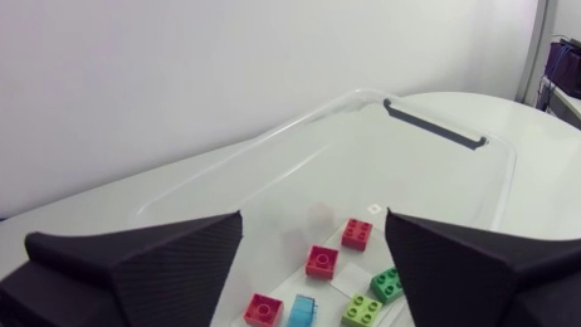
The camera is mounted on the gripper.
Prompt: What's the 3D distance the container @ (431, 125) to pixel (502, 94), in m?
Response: Approx. 1.228 meters

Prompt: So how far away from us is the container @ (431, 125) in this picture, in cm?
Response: Approx. 27.3 centimeters

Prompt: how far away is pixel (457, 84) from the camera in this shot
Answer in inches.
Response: Approx. 33.0 inches

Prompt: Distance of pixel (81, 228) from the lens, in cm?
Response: Approx. 36.6 centimeters

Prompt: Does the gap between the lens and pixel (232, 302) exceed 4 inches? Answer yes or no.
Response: Yes

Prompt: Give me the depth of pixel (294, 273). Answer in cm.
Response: Approx. 32.2 centimeters

